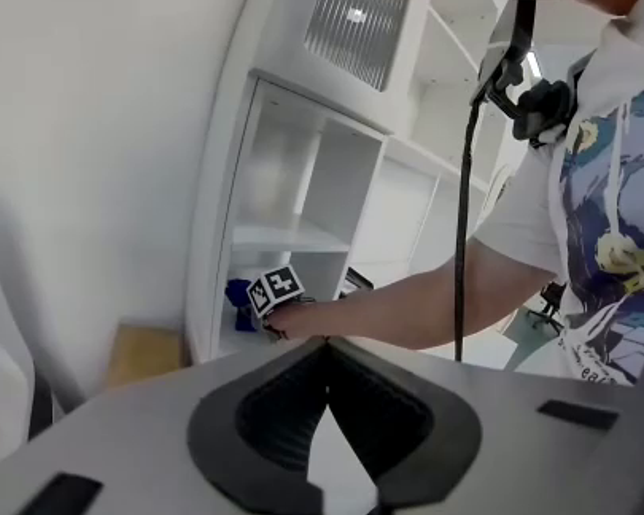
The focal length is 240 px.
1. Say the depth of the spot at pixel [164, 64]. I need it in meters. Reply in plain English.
The spot at pixel [164, 64] has a depth from the camera of 0.345 m.
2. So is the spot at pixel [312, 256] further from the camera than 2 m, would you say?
Nope.
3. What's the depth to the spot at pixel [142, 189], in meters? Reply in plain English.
The camera is separated from the spot at pixel [142, 189] by 0.441 m.
